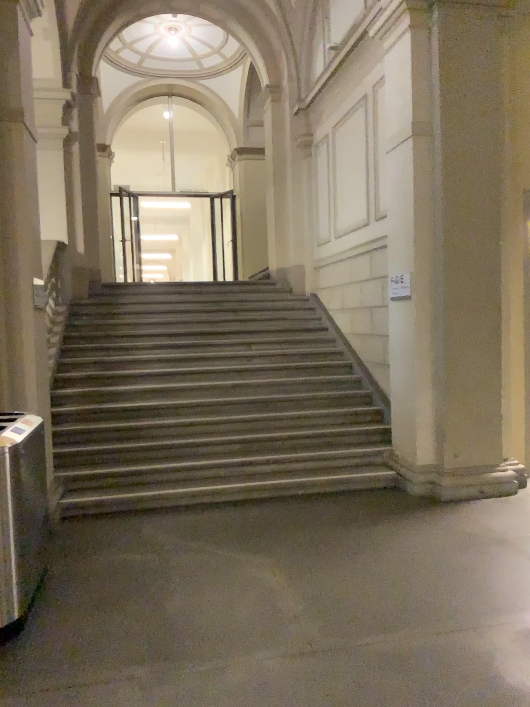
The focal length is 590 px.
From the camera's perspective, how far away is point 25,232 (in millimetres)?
4492

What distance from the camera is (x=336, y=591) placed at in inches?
132

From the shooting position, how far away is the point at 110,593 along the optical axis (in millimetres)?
3398

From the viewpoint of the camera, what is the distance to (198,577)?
3570mm

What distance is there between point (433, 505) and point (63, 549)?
2.84 metres

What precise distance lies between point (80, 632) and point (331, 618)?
1287mm

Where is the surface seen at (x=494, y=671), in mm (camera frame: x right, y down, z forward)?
(1000, 1401, 2578)

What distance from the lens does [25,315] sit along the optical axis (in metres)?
4.47

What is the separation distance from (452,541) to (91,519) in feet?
8.96

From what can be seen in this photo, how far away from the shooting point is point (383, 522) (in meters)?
4.42

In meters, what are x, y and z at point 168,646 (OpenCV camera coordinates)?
(-0.47, 1.43, 2.85)

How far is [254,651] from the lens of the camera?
2789mm

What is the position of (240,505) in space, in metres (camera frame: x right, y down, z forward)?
(-0.21, 1.27, 4.86)

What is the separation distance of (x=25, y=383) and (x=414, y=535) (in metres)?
3.10

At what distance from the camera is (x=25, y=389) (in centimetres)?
452

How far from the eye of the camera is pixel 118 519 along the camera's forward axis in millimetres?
4629

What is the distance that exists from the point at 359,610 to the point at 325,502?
1.79 meters
